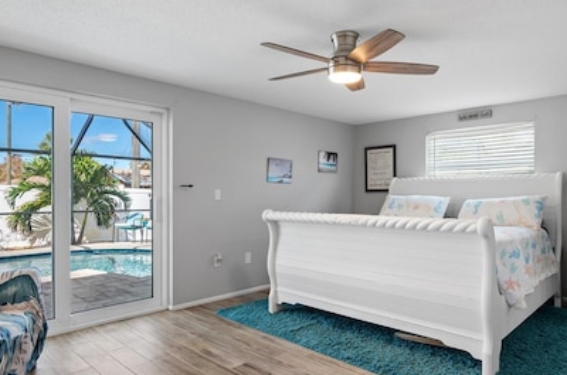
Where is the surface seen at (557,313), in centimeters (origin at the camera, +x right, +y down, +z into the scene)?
(262, 120, 350)

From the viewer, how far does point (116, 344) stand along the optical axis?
3.18 m

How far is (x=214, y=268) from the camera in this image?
4461 mm

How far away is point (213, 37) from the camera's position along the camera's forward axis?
9.65ft

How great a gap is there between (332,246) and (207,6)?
198 cm

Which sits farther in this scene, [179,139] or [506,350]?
[179,139]

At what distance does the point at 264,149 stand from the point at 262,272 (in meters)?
1.52

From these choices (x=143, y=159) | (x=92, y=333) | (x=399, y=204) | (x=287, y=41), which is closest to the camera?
(x=287, y=41)

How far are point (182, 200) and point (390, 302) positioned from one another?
2.36m

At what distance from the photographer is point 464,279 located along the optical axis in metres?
2.46

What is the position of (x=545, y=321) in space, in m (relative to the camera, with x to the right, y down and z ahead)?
(2.33, 1.20, 3.28)

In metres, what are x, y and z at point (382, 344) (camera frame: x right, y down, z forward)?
(0.76, 1.20, 2.92)

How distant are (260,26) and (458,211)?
3257mm

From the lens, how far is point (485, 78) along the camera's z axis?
358 centimetres

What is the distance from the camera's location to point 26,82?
339 centimetres

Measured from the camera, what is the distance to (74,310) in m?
3.66

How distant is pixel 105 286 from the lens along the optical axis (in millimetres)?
3950

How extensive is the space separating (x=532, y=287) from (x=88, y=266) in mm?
3799

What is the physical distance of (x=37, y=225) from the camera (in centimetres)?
347

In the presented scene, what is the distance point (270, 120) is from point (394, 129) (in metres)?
1.83

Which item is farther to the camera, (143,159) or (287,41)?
(143,159)

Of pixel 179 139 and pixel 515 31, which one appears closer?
pixel 515 31

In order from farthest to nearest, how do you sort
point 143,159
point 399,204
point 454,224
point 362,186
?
point 362,186 → point 399,204 → point 143,159 → point 454,224
